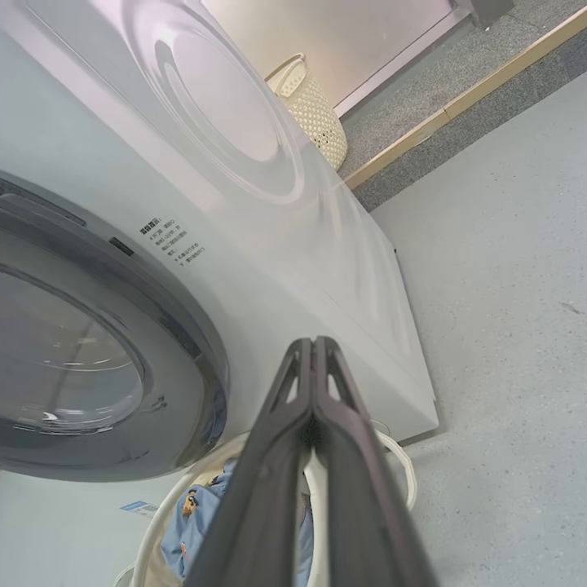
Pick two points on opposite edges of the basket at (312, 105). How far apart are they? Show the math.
True size: about 25.4 cm
Edges: (282, 65), (346, 150)
Size in the image = sqrt((346 - 282)^2 + (150 - 65)^2) = 106 px
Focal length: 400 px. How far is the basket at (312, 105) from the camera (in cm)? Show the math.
Depth = focal length * true size / size in the image = 400 * 25.4 / 106 = 95.8 cm
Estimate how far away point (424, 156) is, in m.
0.993
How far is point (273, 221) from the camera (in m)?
0.425
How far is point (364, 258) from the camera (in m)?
0.643
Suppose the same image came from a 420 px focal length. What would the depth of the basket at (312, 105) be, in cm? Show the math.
Depth = focal length * true size / size in the image = 420 * 25.4 / 106 = 100.6 cm
